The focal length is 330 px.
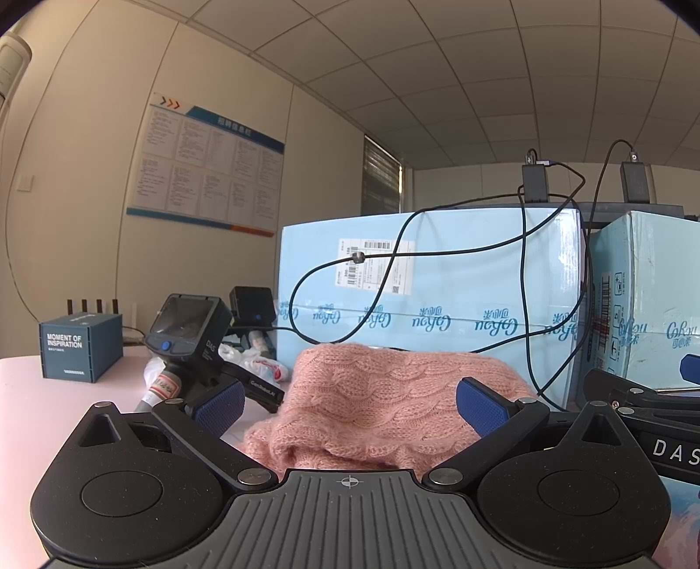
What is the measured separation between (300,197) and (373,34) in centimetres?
142.5

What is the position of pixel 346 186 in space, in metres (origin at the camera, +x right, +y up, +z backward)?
(-0.052, 1.127, -3.086)

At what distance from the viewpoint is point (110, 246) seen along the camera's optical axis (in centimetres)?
134.6

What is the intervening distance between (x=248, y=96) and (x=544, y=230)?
2.39 metres

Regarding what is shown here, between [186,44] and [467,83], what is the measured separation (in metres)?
2.17

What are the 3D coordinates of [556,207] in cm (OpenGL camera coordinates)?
(23.8, 10.9, -31.5)

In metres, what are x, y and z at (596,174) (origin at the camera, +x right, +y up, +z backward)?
(2.990, 1.549, -2.938)

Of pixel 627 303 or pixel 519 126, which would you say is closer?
pixel 627 303

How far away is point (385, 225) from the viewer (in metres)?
0.45

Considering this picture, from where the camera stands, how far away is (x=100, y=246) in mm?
1294

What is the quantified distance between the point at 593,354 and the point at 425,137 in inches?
137.82

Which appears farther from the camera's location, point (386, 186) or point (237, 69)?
point (386, 186)

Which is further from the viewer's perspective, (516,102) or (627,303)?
(516,102)

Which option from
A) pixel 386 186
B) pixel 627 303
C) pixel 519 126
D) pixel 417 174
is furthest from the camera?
pixel 417 174

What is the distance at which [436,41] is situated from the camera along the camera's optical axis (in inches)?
66.18

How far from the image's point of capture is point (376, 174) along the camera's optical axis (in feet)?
11.72

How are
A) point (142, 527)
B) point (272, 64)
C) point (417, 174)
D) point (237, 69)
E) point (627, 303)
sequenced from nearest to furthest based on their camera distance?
point (142, 527), point (627, 303), point (237, 69), point (272, 64), point (417, 174)

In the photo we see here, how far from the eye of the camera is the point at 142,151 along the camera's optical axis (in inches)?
55.80

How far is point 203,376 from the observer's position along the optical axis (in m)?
0.31

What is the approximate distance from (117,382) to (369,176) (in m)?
3.42

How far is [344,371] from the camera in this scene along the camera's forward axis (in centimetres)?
21.8

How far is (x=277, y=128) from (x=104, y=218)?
1501 millimetres

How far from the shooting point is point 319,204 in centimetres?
276.6
